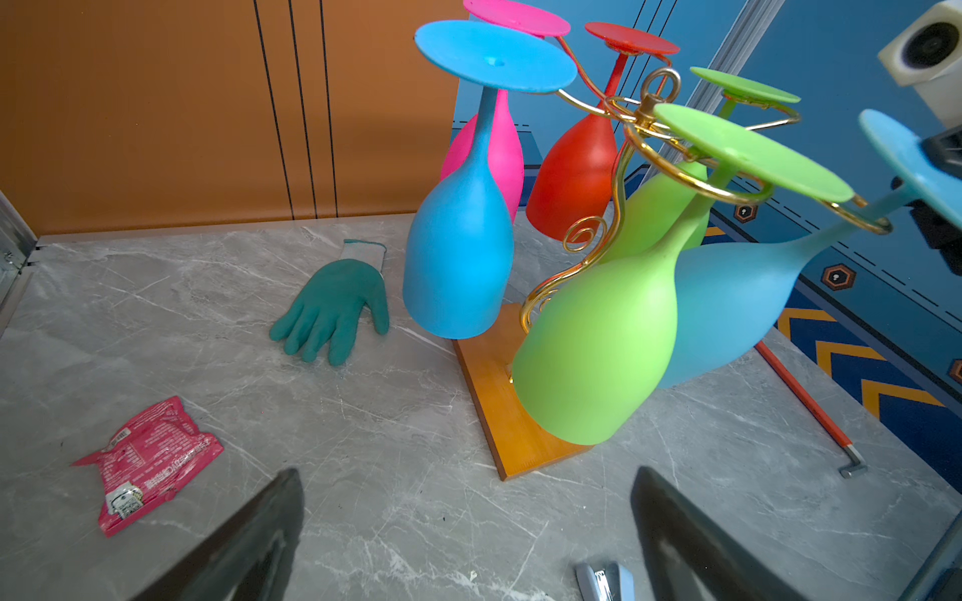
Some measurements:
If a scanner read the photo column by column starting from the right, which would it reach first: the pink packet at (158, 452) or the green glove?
the green glove
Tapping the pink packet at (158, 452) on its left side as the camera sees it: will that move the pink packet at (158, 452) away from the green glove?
no
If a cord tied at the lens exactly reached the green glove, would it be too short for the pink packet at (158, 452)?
no
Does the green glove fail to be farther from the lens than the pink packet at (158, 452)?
no
